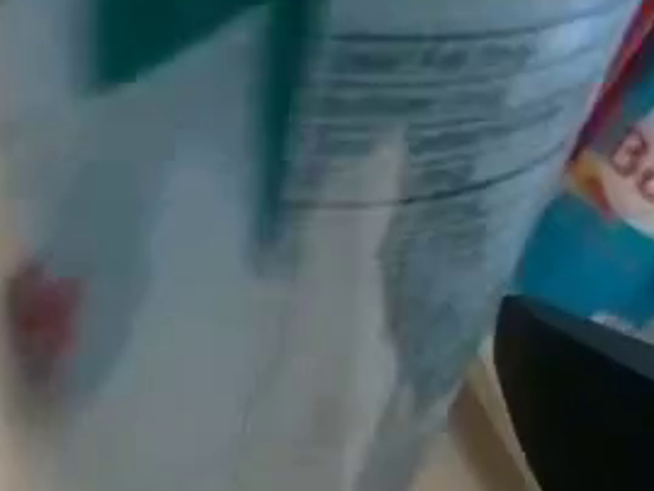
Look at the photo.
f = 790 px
In this photo, of pixel (509, 373) and pixel (27, 472), the more distant one is pixel (27, 472).
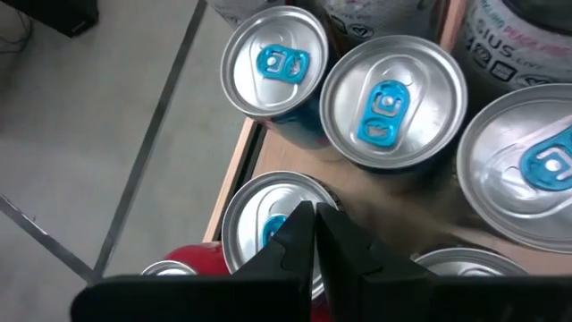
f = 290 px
In this photo, of pixel (315, 199) and pixel (147, 180), the more distant one is pixel (147, 180).
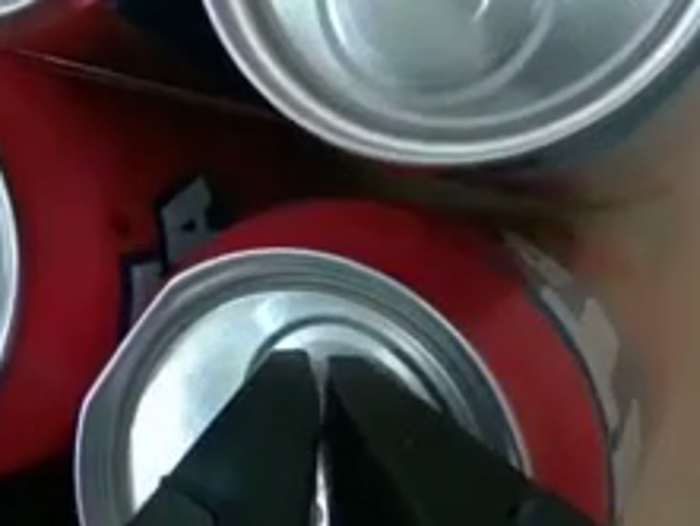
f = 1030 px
In this photo, of pixel (159, 106) and pixel (90, 36), the more distant one is pixel (159, 106).
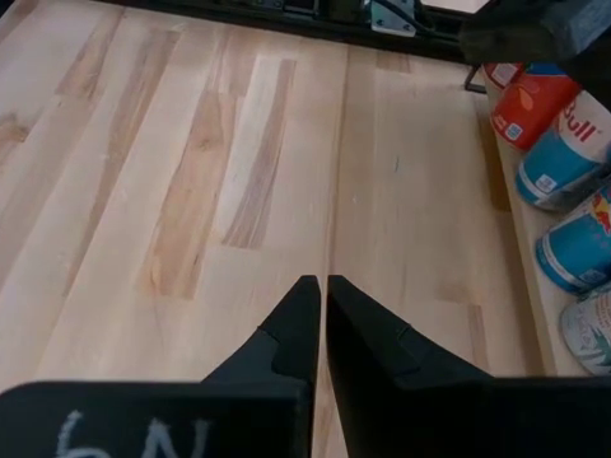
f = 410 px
In this photo, of pixel (411, 314) and pixel (186, 378), the more distant one is pixel (411, 314).
